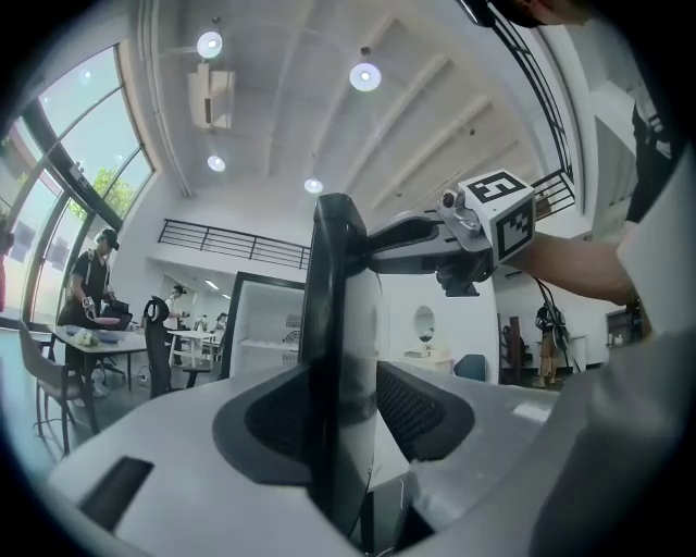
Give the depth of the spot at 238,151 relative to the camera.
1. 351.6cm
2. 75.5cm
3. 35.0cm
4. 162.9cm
1.

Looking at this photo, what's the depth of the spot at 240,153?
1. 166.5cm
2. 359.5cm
2.

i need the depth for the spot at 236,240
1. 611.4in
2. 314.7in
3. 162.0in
3.

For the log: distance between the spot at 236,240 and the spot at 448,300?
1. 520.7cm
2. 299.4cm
1.

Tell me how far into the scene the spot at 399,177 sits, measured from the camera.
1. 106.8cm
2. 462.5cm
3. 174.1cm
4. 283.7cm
2.

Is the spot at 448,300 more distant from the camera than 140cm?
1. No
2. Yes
2.

